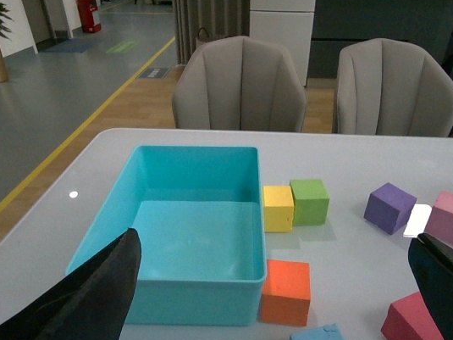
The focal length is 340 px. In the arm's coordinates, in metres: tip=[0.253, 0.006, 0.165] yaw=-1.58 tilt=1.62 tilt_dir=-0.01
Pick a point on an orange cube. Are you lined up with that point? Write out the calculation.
Orange cube: pixel (286, 289)
Going straight down, the gripper lands: below the picture
Offset right in the picture ~ 0.057 m
Offset up in the picture ~ 0.234 m
Picture right, in the arm's axes = (cos(yaw), sin(yaw)) = (cos(-1.58), sin(-1.58)) = (-0.009, -1.000)
Picture up, in the arm's axes = (-sin(yaw), cos(yaw)) = (1.000, -0.009)
Move = offset right * picture right + offset up * picture up = 0.057 * (-0.009, -1.000) + 0.234 * (1.000, -0.009) = (0.233, -0.059) m
Target = tip + move = (0.253, 0.006) + (0.233, -0.059) = (0.486, -0.053) m
Distance to move = sqrt(0.233**2 + (-0.059)**2) = 0.240 m
Lined up (within 0.02 m)? 0.240 >= 0.02, so no
